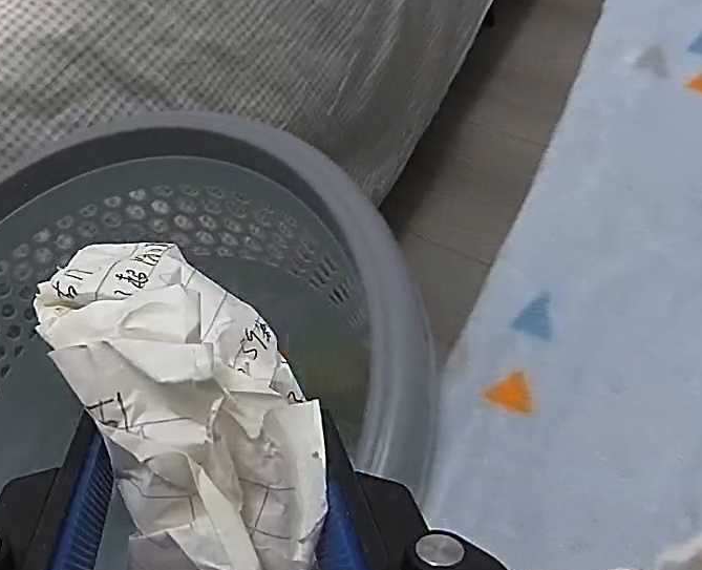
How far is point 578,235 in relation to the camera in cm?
23.0

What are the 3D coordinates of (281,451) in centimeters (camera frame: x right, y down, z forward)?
(-1.1, 2.8, 10.4)

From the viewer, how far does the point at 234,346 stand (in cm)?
11.1

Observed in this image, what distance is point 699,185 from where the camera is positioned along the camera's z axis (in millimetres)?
230

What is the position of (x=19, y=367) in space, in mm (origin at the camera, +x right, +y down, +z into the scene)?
(-187, 49, 330)

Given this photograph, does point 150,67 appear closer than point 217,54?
Yes

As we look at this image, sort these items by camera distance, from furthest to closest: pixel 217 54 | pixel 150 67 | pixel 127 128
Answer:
1. pixel 217 54
2. pixel 150 67
3. pixel 127 128

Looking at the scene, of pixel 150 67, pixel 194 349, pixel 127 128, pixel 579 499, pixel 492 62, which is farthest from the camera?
pixel 492 62

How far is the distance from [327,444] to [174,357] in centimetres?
3.0

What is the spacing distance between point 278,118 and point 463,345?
1.034 ft

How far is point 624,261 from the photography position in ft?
0.723

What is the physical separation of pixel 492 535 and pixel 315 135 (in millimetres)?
407

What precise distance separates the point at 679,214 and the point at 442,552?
0.197m

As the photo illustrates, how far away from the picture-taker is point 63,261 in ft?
1.055

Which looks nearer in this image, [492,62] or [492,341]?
[492,341]

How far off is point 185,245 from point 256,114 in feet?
0.549

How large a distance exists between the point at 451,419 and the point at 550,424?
0.033m

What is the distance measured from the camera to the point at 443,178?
30.98 inches

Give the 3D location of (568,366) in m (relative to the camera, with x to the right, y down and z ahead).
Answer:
(0.073, 0.027, 0.206)

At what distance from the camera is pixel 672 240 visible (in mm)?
221

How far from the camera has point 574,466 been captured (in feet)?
0.619

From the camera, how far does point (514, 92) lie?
84.5 cm
